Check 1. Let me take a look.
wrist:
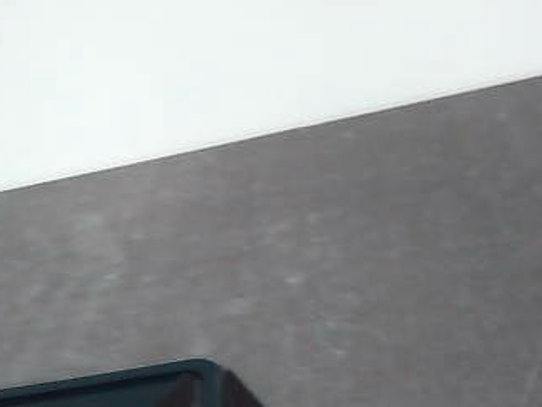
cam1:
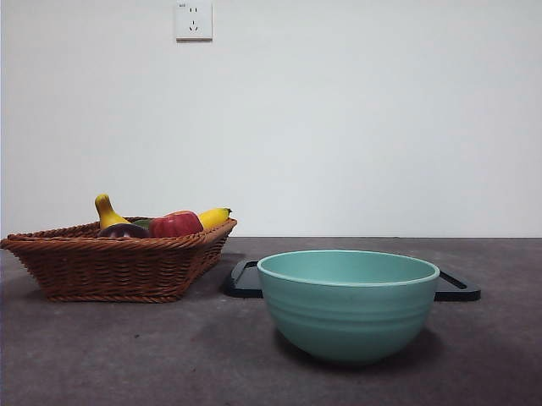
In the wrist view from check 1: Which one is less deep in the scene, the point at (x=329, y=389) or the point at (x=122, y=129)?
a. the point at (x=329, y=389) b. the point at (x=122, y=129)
a.
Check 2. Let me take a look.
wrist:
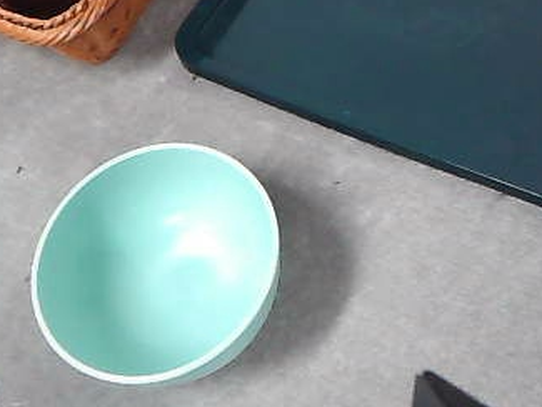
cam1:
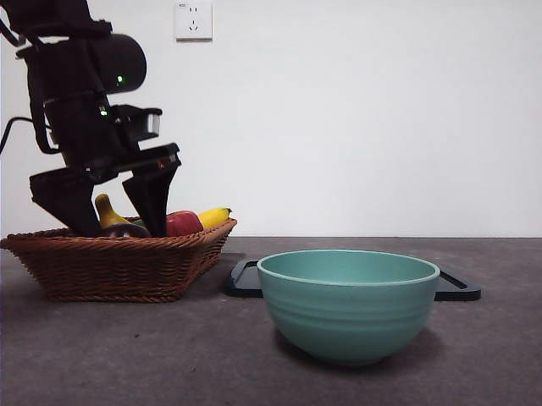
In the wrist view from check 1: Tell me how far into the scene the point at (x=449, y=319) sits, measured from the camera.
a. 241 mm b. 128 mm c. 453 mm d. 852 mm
c.
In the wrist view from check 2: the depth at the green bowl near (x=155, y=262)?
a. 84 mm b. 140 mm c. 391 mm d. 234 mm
c.
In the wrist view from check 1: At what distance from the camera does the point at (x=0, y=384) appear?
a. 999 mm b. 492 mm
b.
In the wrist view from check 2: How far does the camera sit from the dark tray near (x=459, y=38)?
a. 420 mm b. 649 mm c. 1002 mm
a.
